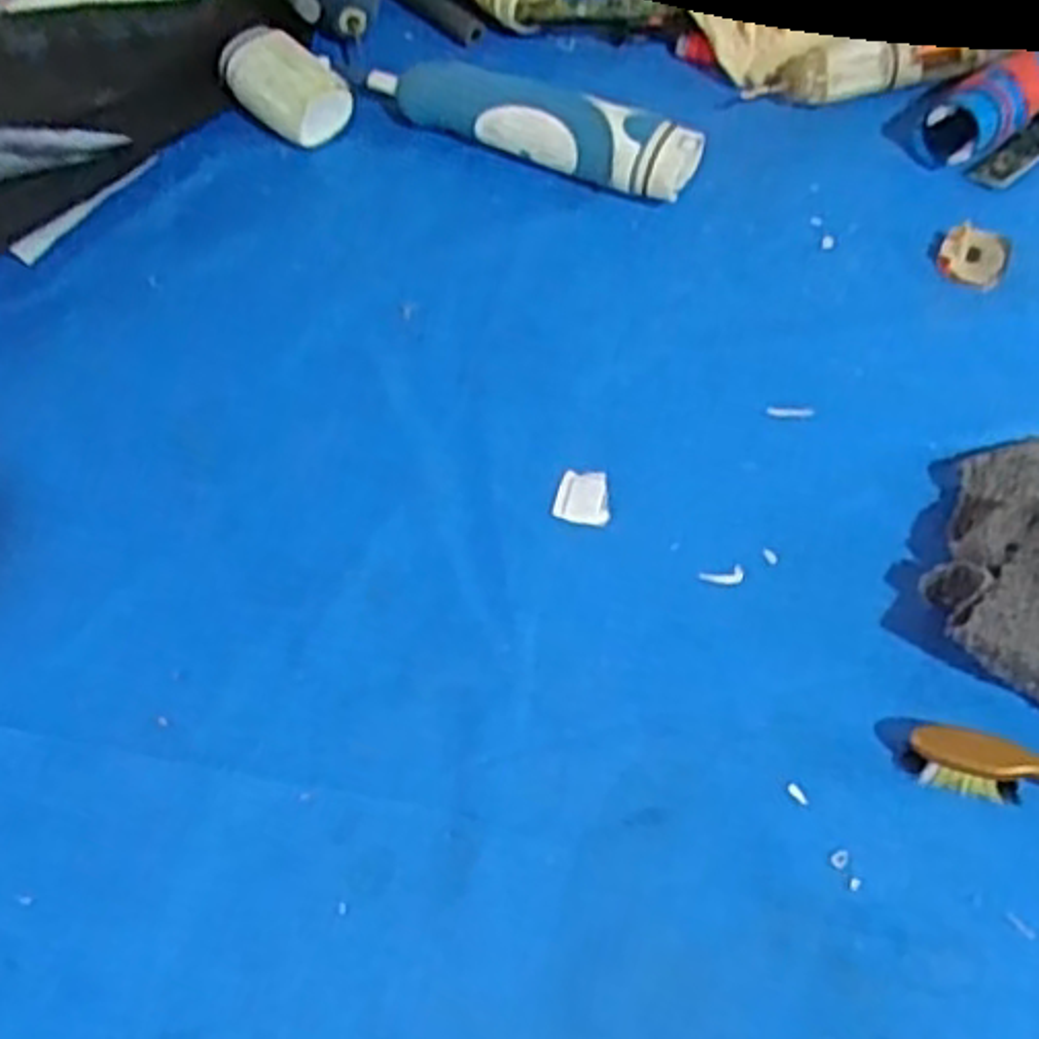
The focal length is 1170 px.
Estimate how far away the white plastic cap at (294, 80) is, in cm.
50.9
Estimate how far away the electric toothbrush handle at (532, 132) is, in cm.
48.7
